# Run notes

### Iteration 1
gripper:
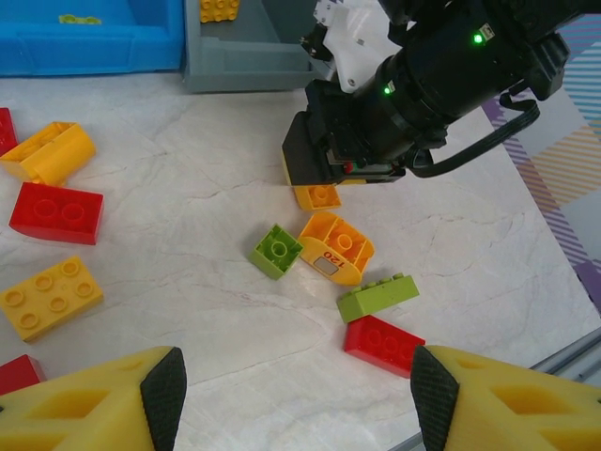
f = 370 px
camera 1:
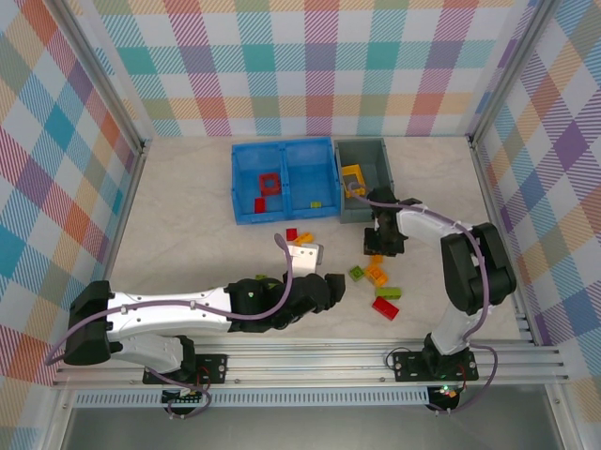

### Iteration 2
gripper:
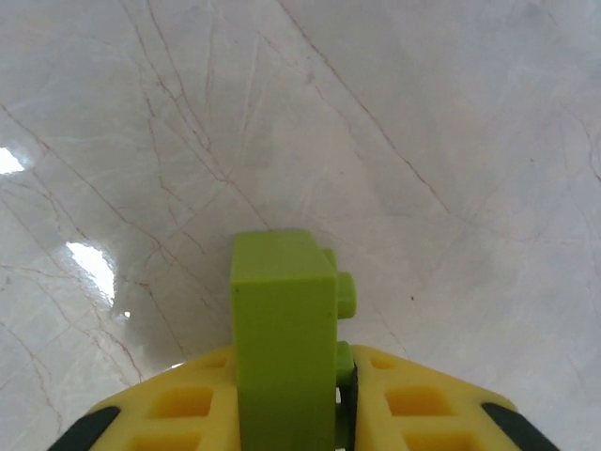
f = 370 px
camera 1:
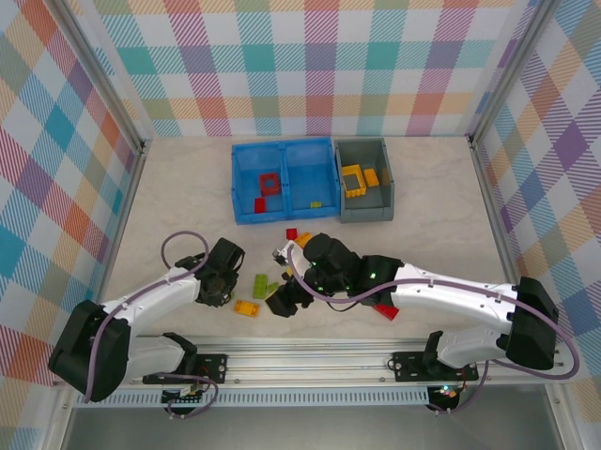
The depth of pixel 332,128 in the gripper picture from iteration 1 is 9.6 in.
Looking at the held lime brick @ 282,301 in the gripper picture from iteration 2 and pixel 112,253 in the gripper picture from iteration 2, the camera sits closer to the held lime brick @ 282,301 in the gripper picture from iteration 2.
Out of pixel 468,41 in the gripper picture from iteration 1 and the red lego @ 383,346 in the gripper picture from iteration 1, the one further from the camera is the red lego @ 383,346 in the gripper picture from iteration 1.
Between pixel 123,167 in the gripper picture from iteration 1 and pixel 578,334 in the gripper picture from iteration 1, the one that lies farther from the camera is pixel 578,334 in the gripper picture from iteration 1.
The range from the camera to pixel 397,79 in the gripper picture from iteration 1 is 8.5 in.
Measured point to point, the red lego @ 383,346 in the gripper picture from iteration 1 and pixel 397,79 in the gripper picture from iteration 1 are 7.9 in apart.
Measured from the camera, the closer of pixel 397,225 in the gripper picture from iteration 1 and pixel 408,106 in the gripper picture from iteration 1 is pixel 408,106 in the gripper picture from iteration 1.
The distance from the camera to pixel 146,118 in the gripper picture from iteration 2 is 3.2 in.
